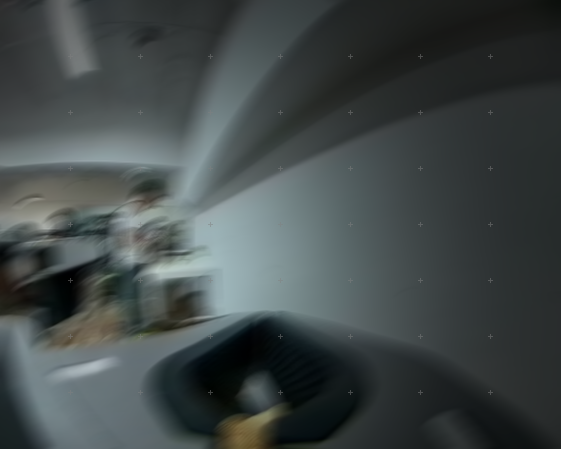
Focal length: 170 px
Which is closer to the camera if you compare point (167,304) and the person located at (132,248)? person located at (132,248)
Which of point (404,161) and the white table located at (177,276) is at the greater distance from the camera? white table located at (177,276)
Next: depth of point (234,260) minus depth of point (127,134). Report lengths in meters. -1.01
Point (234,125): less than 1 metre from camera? yes
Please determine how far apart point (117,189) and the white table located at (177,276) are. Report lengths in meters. 5.50
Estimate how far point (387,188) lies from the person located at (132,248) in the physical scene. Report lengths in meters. 1.82
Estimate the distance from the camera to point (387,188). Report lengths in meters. 0.28
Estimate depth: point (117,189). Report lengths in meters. 4.14
